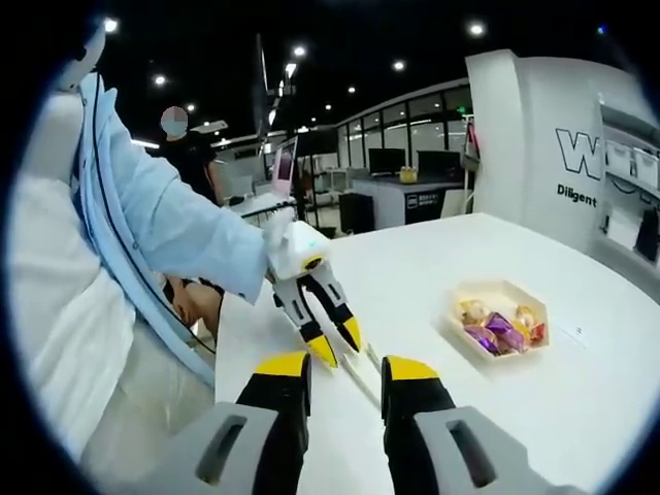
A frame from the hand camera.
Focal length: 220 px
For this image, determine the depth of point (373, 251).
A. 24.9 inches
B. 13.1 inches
A. 24.9 inches
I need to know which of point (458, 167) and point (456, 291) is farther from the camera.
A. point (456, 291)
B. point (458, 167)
B. point (458, 167)
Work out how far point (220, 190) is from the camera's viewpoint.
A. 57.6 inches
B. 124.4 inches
A. 57.6 inches
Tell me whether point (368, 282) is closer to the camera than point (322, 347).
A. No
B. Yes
A. No
